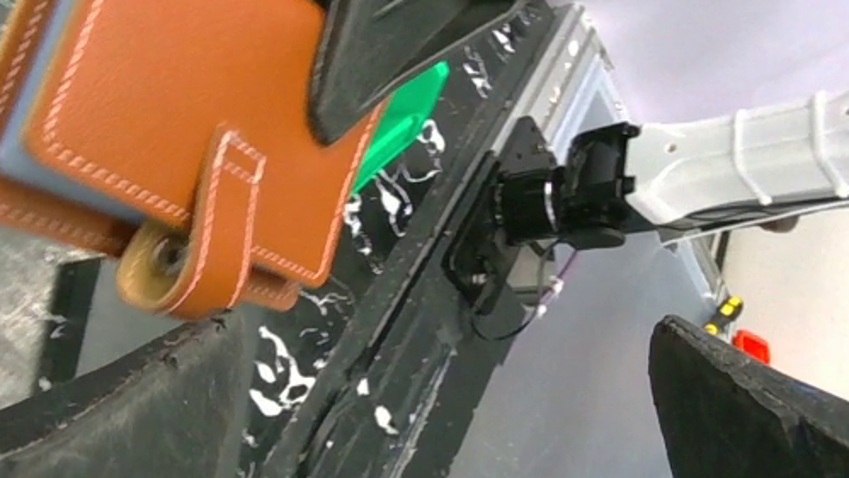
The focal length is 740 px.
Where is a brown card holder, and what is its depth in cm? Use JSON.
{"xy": [164, 125], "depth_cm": 15.6}
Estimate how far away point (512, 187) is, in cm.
64.0
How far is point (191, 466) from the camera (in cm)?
12.0
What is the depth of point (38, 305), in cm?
35.2
